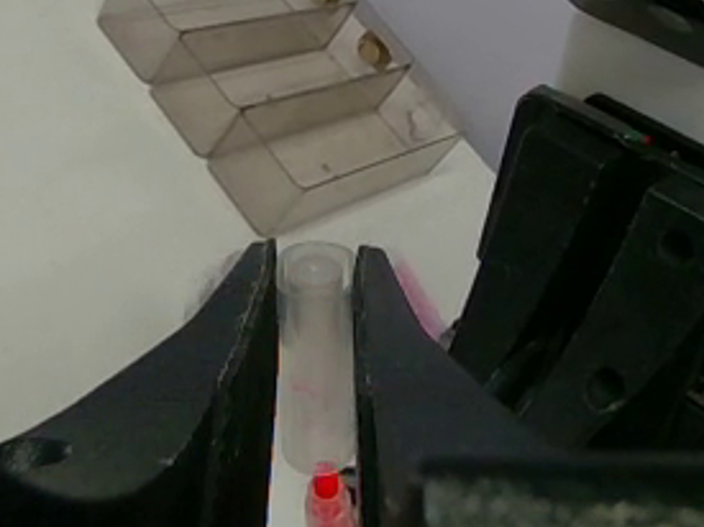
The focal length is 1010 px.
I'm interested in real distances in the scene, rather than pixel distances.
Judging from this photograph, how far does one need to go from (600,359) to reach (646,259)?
23 millimetres

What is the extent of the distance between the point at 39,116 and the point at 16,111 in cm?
1.6

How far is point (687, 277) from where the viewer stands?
0.205 m

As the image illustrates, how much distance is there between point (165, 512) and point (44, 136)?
663 millimetres

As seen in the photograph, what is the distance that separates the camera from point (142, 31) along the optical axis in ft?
2.494

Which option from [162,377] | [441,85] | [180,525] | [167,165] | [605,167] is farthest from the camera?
[441,85]

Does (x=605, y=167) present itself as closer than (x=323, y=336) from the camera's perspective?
No

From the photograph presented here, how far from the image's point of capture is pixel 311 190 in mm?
763

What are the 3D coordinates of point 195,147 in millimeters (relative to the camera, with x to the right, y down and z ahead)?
(-119, -90, 760)

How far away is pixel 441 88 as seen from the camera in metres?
1.001

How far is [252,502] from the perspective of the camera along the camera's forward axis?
11.5 centimetres

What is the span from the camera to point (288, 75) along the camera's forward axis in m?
0.883

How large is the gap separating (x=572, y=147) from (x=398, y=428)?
0.473ft

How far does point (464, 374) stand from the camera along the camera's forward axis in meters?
0.097

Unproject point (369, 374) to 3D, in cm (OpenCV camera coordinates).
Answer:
(0.2, 1.0, 9.6)

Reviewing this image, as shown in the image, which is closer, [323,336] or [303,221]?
[323,336]

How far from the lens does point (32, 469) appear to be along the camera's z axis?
7.3cm
